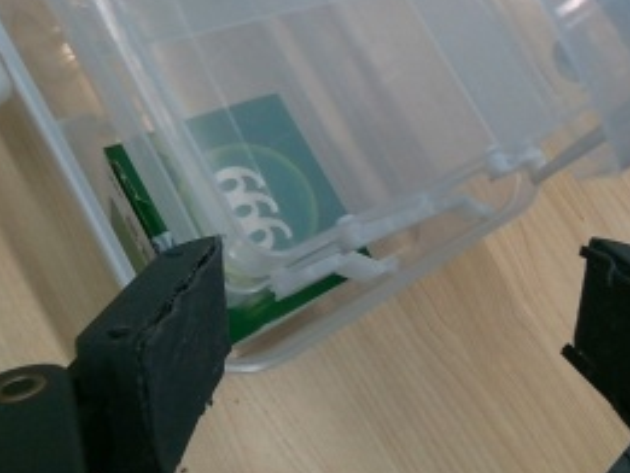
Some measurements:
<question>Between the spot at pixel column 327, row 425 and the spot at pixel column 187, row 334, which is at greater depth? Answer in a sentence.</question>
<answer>The spot at pixel column 327, row 425, it's more distant.</answer>
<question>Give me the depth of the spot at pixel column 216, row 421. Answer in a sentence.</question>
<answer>The camera is 25 centimeters from the spot at pixel column 216, row 421.</answer>
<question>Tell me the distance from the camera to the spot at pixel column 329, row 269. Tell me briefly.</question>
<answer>19 centimeters.</answer>
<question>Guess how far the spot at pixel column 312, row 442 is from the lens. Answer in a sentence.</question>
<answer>Its depth is about 26 centimeters.</answer>
